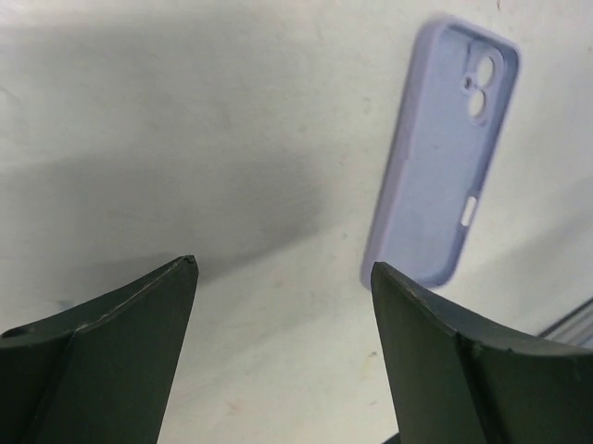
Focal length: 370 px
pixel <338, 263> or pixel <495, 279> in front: pixel <338, 263>
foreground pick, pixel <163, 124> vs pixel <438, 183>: pixel <163, 124>
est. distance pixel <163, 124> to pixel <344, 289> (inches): 5.2
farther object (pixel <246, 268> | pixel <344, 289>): pixel <344, 289>
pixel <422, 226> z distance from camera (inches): 8.8
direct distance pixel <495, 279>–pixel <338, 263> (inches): 6.7
